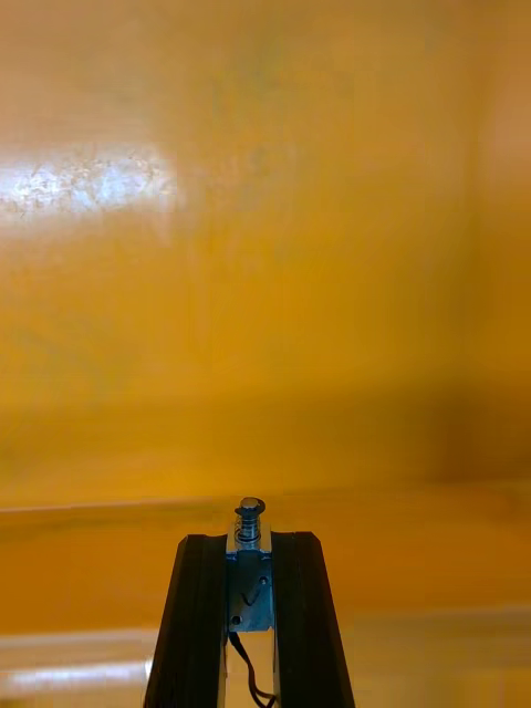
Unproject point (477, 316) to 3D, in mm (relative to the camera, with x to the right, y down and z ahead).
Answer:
(96, -11, 187)

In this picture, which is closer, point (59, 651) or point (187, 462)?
point (59, 651)

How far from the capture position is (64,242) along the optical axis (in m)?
0.18

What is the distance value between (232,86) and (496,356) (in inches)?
6.19

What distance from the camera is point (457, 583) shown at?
161 millimetres

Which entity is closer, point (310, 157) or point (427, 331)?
point (310, 157)

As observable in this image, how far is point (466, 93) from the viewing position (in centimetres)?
16.2

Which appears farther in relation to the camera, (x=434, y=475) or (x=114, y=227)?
(x=434, y=475)

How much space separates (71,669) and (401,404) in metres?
0.17

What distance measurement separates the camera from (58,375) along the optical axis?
194 mm

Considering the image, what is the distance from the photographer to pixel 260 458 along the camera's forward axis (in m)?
0.21

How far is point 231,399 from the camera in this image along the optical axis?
0.20m

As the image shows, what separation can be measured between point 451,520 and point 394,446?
40 millimetres

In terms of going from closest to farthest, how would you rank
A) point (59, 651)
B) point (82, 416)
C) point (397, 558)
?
point (59, 651) → point (397, 558) → point (82, 416)

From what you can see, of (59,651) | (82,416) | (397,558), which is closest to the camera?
(59,651)

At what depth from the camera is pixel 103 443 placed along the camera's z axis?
20.4cm

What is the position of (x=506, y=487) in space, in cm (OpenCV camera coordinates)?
(12.1, 7.0, 20.8)

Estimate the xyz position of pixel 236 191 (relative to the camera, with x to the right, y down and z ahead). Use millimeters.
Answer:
(-7, -60, 172)

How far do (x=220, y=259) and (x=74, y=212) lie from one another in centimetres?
6.1

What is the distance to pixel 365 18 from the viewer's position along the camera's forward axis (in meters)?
0.15

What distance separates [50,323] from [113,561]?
0.347 feet

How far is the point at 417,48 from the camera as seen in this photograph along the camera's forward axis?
0.16 meters

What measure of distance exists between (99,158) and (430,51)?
0.13 m
